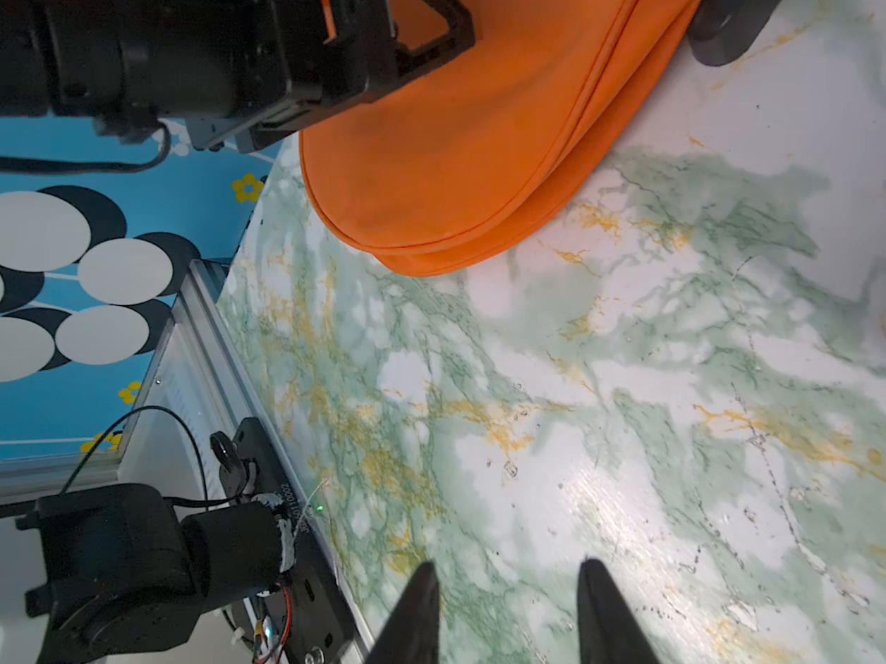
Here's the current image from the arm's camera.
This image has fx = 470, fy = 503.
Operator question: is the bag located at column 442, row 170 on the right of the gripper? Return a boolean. False
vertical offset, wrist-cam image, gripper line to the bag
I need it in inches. 1.7 inches up.
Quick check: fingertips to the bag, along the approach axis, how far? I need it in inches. Close to 7.3 inches.
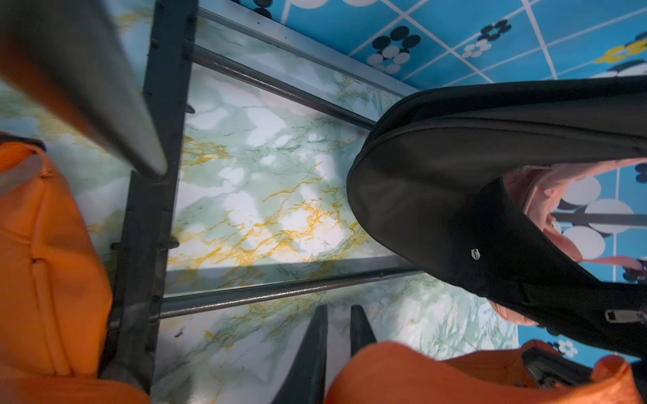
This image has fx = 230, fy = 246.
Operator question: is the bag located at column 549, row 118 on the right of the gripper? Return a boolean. True
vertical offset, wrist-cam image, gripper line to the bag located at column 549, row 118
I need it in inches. 2.6 inches up.
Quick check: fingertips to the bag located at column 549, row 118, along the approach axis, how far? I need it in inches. Close to 2.4 inches.
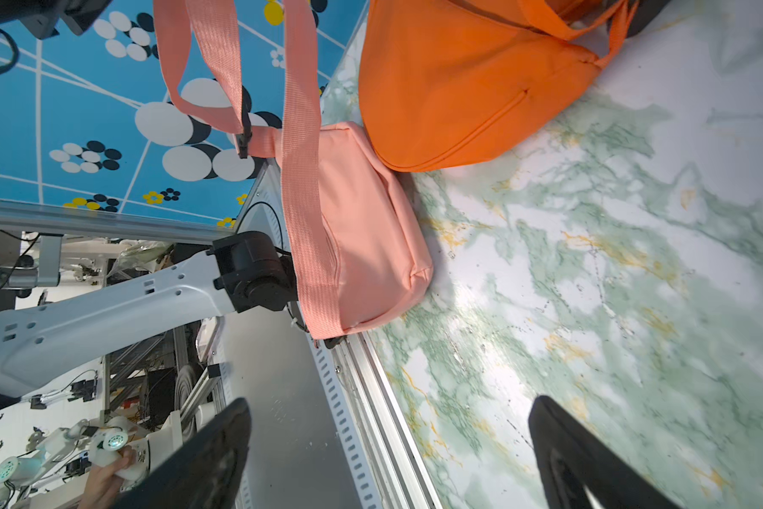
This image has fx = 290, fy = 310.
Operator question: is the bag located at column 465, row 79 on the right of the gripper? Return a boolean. True
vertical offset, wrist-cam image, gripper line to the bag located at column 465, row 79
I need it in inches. 4.1 inches up.
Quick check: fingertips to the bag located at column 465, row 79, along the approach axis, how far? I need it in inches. Close to 10.4 inches.
